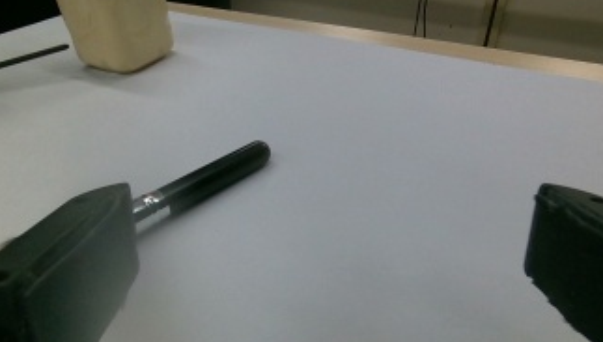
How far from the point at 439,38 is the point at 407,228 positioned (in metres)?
1.374

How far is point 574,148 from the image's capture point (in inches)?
10.74

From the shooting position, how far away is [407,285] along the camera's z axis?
19.2cm

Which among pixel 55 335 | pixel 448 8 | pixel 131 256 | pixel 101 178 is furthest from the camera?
pixel 448 8

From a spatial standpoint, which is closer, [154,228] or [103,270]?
[103,270]

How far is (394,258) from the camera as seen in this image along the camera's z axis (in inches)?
8.04

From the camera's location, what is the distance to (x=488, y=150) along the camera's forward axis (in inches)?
10.86

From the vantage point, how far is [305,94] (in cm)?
35.3

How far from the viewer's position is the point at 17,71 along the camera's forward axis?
425 millimetres

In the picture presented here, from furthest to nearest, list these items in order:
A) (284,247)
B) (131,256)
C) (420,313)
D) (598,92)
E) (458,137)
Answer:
(598,92), (458,137), (284,247), (420,313), (131,256)

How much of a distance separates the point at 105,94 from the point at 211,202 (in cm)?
20.0

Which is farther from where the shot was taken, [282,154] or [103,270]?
[282,154]

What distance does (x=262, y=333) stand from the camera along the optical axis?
0.573 feet

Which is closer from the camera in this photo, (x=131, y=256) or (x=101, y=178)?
(x=131, y=256)

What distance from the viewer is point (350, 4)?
1499 millimetres

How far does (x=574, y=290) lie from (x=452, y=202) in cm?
16.1

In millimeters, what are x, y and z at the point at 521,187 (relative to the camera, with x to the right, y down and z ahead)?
(131, 10, 243)

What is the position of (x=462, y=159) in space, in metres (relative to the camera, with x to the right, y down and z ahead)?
(0.105, -0.007, 0.268)

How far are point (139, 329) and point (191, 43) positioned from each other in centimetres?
36.8

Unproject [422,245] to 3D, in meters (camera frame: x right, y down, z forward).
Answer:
(0.063, 0.039, 0.211)

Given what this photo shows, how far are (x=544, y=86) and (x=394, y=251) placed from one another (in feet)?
0.786

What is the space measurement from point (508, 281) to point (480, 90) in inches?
8.02

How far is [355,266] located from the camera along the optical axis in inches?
7.93
